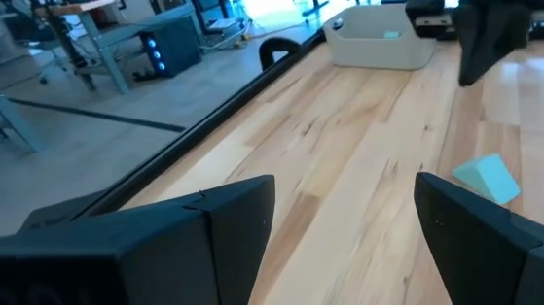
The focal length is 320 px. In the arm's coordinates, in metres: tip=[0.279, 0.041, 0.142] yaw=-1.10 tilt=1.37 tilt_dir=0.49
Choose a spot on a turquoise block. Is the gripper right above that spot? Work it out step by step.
Turquoise block: at (483, 173)
Going straight down, the gripper lands: below the image
Error right in the image ≈ 0.131 m
Error up in the image ≈ 0.147 m
Image right, in the arm's axes = (cos(yaw), sin(yaw)) = (cos(-1.10), sin(-1.10)) = (0.454, -0.891)
Image up, in the arm's axes = (-sin(yaw), cos(yaw)) = (0.891, 0.454)
Move = error right × image right + error up × image up = 0.131 × (0.454, -0.891) + 0.147 × (0.891, 0.454) = (0.190, -0.050) m
New position = tip + move = (0.279, 0.041) + (0.190, -0.050) = (0.469, -0.009) m
Length of the move = √(0.190² + (-0.050)²) = 0.196 m
Lined up (within 0.02 m)? 0.196 ≥ 0.02, so no
